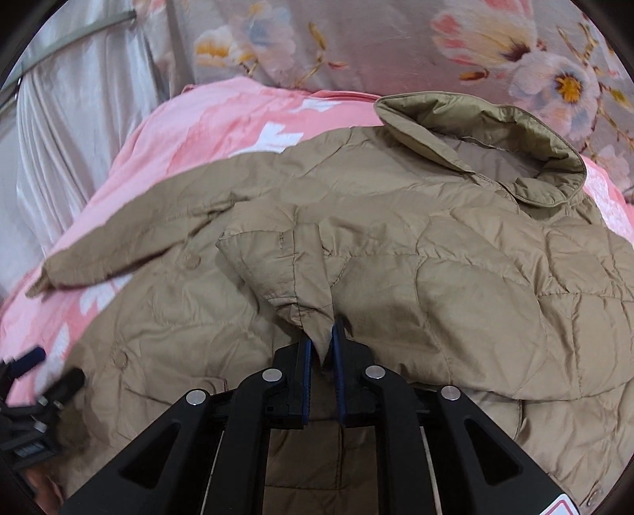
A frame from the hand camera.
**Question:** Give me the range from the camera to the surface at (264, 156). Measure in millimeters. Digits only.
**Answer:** 270

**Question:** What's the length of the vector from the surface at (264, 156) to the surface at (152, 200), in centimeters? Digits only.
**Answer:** 15.3

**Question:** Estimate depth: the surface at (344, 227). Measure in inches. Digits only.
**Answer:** 6.5

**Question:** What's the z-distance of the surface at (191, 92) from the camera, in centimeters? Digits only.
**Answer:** 42.1

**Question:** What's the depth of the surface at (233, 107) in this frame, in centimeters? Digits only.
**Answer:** 38.4

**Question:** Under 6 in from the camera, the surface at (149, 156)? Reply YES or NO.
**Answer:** NO

